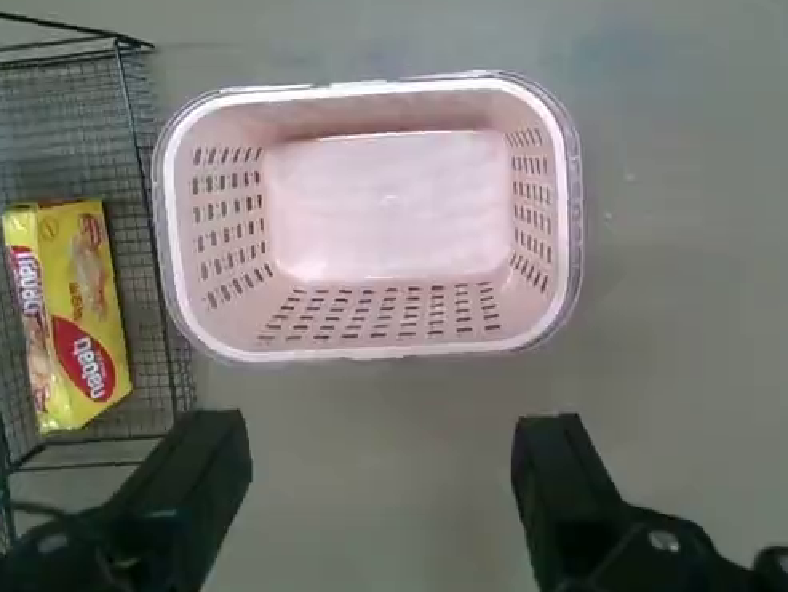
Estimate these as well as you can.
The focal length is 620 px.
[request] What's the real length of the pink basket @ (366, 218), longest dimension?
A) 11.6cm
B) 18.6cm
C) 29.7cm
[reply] C) 29.7cm
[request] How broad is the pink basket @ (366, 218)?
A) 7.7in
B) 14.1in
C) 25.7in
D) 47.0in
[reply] A) 7.7in
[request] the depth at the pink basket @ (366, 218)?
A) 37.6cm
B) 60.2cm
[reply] B) 60.2cm
